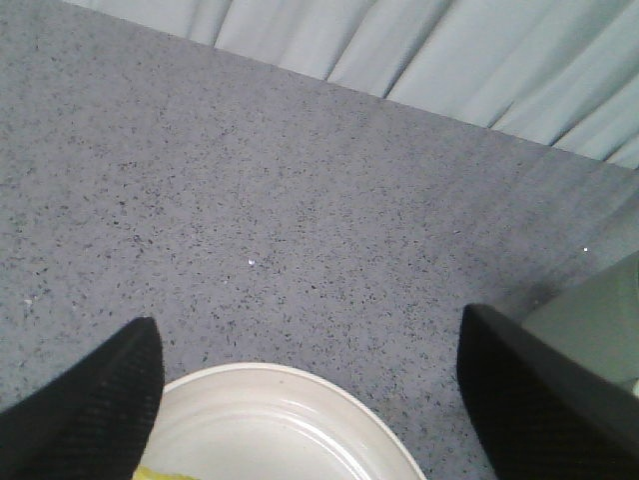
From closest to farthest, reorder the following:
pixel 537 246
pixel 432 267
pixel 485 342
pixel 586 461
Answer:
pixel 586 461
pixel 485 342
pixel 432 267
pixel 537 246

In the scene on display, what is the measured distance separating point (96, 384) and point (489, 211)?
1.691ft

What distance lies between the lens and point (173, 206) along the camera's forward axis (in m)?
0.354

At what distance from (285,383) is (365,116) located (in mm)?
356

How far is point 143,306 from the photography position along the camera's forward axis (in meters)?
0.295

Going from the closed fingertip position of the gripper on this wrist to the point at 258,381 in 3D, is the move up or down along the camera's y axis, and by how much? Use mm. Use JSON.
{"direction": "down", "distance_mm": 59}

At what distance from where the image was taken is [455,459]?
32.4 centimetres

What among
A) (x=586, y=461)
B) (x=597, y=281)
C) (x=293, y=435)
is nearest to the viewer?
(x=586, y=461)

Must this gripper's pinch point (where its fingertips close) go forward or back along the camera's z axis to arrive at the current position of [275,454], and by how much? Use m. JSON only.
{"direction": "forward", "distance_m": 0.145}

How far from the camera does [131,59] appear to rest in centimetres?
43.7

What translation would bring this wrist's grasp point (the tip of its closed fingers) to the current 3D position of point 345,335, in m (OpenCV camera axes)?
(0.026, 0.052, 0.227)

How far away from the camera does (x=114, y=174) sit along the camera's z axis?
34.9 cm

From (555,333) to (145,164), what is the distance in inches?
12.18

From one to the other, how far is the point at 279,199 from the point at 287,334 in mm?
124

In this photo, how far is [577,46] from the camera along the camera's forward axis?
60.6 centimetres

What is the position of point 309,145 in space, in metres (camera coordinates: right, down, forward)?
(0.000, -0.069, 0.475)

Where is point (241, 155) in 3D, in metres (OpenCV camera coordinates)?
(-0.057, -0.053, 0.421)

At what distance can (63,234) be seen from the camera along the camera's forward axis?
0.994 ft

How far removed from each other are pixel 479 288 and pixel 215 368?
0.279 metres

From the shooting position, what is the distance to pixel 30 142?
335mm

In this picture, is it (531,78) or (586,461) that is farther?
(531,78)

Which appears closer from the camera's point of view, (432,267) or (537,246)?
(432,267)

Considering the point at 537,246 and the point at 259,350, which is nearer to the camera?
the point at 259,350

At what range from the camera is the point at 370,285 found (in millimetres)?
391

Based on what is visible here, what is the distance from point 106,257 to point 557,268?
448 mm

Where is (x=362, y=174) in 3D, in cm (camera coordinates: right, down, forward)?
(5.3, -4.2, 48.5)

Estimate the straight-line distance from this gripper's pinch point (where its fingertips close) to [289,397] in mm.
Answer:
172
